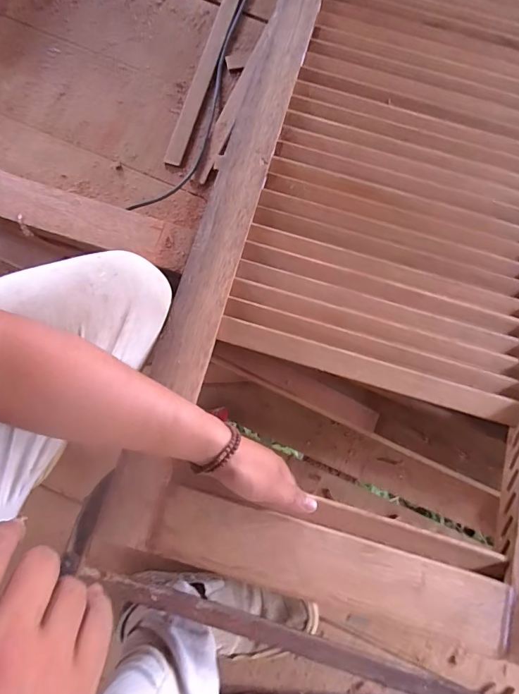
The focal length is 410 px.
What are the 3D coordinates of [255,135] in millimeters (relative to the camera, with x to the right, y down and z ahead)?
(-6, -278, 503)

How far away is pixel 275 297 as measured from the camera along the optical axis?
0.502 metres

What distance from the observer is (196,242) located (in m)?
0.489

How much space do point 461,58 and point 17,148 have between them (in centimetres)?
74.8

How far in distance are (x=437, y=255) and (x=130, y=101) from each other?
602mm

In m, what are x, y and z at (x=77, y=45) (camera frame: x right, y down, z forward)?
(-0.346, -0.575, 0.704)

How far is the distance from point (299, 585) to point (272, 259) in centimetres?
36.2

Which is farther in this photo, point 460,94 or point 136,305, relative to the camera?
point 460,94

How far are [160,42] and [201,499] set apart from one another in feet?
2.612

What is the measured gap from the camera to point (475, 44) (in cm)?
58.5

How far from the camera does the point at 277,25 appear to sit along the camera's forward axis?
1.757ft

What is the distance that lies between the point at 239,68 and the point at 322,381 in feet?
1.954

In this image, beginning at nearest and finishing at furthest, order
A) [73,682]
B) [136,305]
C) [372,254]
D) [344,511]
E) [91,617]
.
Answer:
[73,682] < [91,617] < [136,305] < [344,511] < [372,254]

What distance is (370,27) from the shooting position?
57.5 centimetres

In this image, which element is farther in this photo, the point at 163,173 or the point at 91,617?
the point at 163,173

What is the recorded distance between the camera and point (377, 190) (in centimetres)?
53.0

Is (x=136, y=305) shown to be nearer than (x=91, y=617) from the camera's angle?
No

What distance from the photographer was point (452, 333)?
1.686 feet

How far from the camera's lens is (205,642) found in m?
0.505

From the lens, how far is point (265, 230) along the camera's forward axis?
0.510m

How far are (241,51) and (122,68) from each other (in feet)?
0.733

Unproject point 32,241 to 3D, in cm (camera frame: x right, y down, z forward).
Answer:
(-33.8, -16.0, 57.8)

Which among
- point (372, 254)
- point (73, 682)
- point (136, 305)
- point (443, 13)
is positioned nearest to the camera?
point (73, 682)
